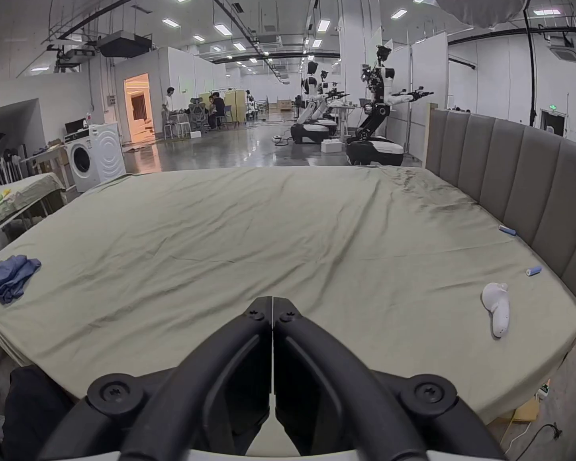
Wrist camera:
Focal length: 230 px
the point at x=79, y=155 / the point at x=439, y=364 distance (centimetres): 354
the point at x=379, y=67 camera range (centimetres): 197
distance from camera to the point at x=238, y=334 (centimetres): 8
the point at x=238, y=334 → the point at x=379, y=67 length (centimetres): 283
camera depth of the point at x=300, y=308 (centimetres): 38
the point at x=79, y=155 behind the point at x=439, y=364 (depth) (centimetres): 169
viewer distance to the point at x=306, y=113 (centimetres): 377
the point at x=107, y=335 z distance from camera (centimetres): 29
